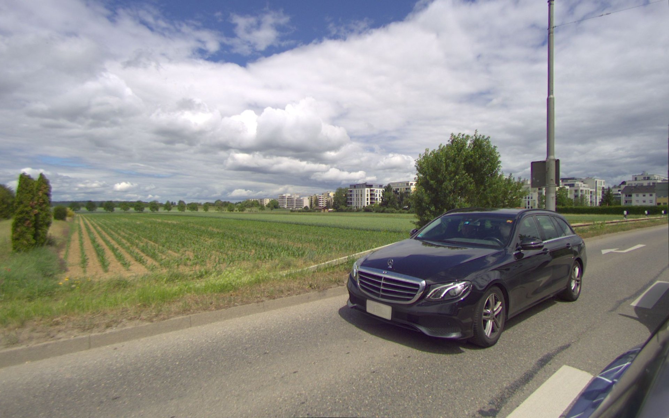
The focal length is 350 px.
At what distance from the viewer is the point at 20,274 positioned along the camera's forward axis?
10076mm

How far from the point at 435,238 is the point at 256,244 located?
65.6ft

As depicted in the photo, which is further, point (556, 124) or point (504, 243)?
point (556, 124)

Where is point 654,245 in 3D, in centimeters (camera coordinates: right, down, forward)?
(1246, 148, 1329)

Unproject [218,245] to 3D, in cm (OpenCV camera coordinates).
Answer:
(-681, 240, 2122)

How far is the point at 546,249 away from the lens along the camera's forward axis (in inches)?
182

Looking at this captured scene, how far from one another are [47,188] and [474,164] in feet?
66.6

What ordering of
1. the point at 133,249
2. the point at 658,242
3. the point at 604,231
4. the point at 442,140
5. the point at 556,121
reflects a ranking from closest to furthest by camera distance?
the point at 442,140, the point at 658,242, the point at 556,121, the point at 604,231, the point at 133,249

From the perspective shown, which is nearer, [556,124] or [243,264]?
[243,264]

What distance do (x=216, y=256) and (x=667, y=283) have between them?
17.5m

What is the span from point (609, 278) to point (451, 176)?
14.3ft

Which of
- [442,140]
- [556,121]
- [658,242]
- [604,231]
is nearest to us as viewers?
[442,140]

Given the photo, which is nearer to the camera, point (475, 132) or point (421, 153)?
point (475, 132)

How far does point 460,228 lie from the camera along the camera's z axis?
6.14m

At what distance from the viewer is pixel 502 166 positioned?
11184 mm

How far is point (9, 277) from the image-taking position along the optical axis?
9.73 metres

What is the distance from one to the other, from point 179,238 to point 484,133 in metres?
22.9

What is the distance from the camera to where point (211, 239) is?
1041 inches

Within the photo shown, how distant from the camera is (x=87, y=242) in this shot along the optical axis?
1058 inches

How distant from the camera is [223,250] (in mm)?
20488

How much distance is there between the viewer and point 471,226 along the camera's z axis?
574 cm

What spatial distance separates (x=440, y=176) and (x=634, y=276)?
484 centimetres

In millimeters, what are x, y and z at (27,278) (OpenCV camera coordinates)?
(-9124, 2134, 10423)
